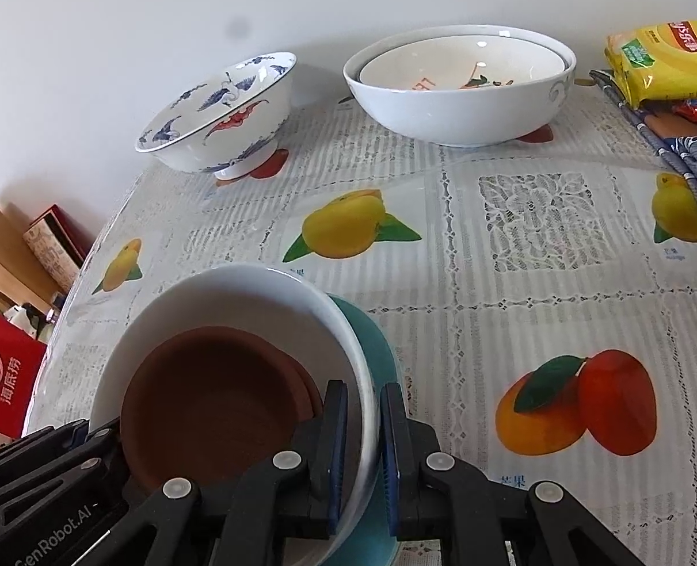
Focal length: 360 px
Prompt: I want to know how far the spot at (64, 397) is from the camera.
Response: 23.8 cm

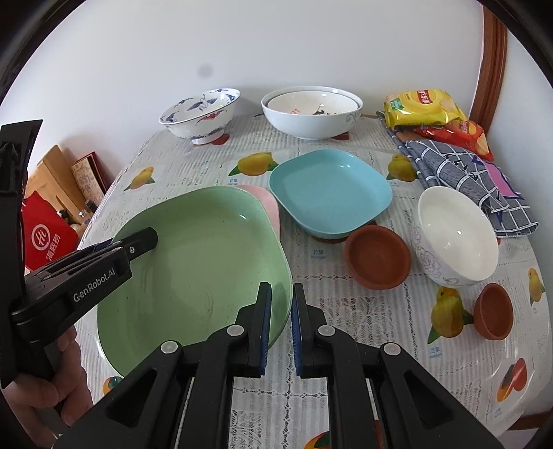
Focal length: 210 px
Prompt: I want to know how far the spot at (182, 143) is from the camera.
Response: 42.0 cm

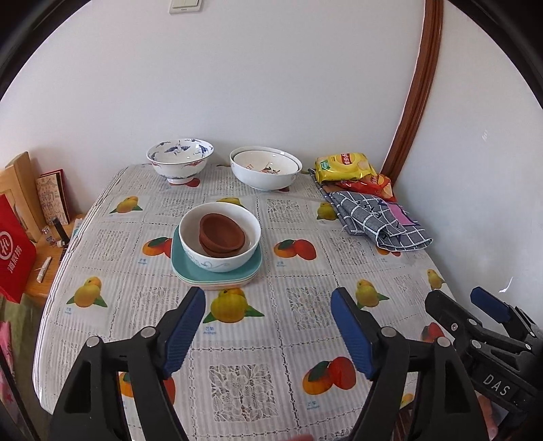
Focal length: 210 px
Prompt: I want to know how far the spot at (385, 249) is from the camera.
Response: 43.2 cm

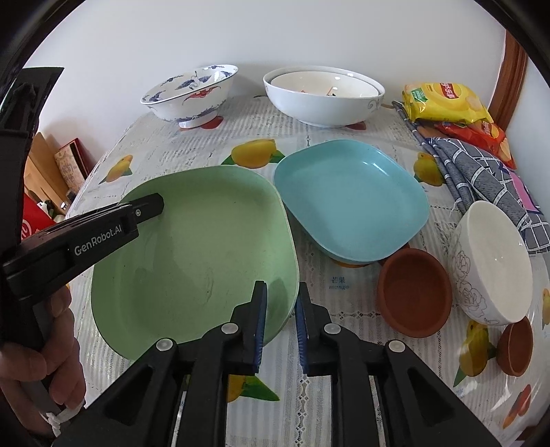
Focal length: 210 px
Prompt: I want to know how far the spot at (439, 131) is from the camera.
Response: 29.3 cm

